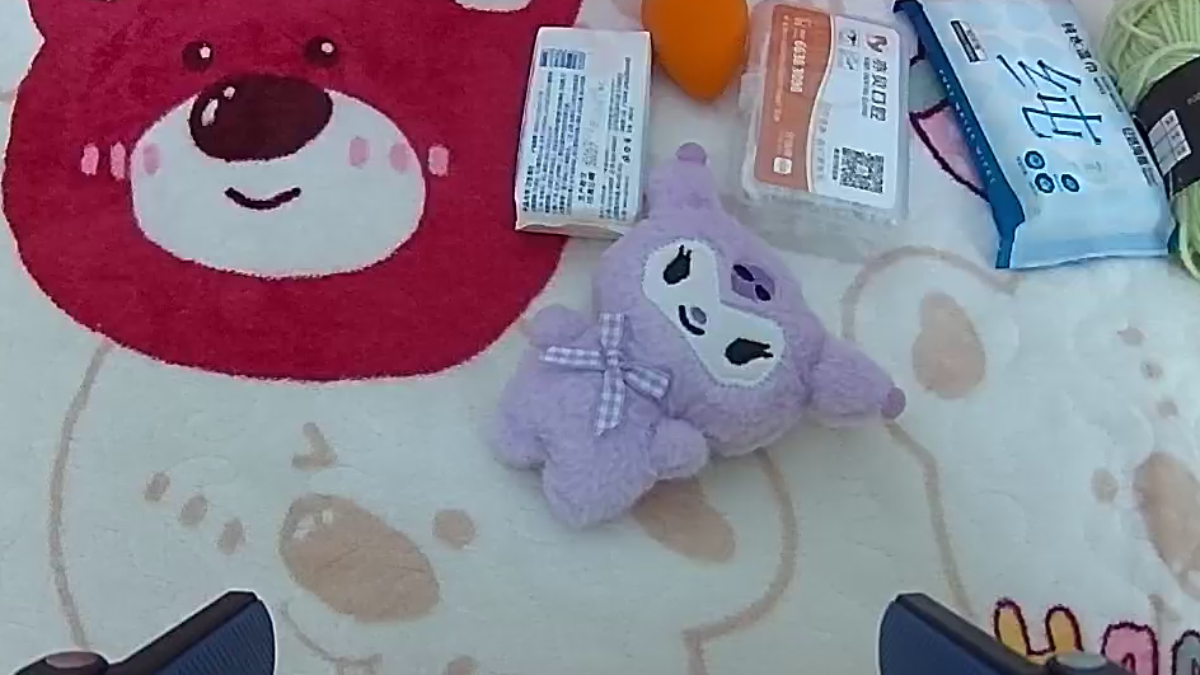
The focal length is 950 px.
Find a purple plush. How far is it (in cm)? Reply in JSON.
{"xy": [702, 351], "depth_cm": 26.4}
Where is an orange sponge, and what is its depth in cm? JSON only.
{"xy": [695, 13], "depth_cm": 31.9}
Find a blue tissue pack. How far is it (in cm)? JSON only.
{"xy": [1069, 179], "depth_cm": 30.1}
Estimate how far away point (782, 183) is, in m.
0.292
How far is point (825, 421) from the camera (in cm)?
27.1
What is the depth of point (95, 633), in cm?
26.1
